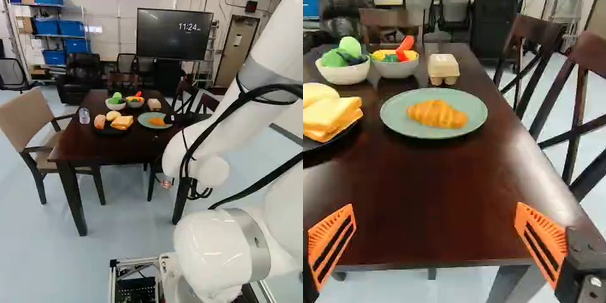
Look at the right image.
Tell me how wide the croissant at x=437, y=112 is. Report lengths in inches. 2.3in
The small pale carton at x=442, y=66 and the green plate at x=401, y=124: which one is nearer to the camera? the green plate
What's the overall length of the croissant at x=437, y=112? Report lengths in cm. 13.3cm
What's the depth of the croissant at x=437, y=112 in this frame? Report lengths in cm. 43.8cm
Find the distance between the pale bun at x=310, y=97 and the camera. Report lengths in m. 0.462m
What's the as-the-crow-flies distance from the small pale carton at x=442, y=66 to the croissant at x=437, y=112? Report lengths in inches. 10.1in
